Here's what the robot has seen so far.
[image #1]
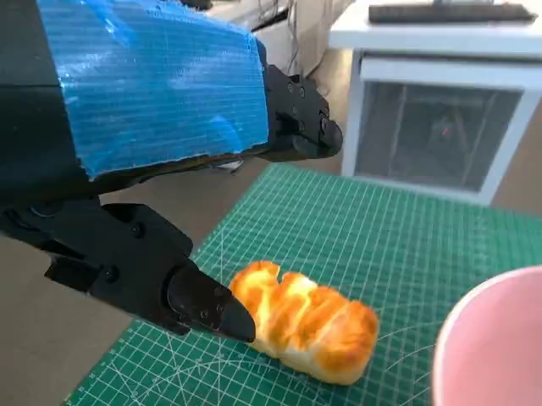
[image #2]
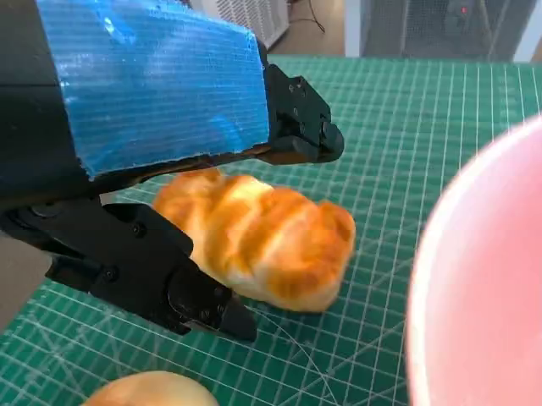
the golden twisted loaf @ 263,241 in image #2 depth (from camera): 6 inches.
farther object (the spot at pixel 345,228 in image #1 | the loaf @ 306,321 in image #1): The spot at pixel 345,228 in image #1.
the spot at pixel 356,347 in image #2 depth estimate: 6 inches.
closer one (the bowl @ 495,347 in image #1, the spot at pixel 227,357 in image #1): The bowl @ 495,347 in image #1.
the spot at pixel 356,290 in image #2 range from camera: 7 inches.
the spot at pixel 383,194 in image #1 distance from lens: 15 inches.
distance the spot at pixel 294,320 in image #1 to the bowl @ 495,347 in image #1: 5 inches.
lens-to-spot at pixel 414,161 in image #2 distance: 8 inches.
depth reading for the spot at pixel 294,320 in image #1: 9 inches.
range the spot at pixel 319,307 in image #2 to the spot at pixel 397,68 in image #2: 9 inches.
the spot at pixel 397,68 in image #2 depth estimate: 11 inches.
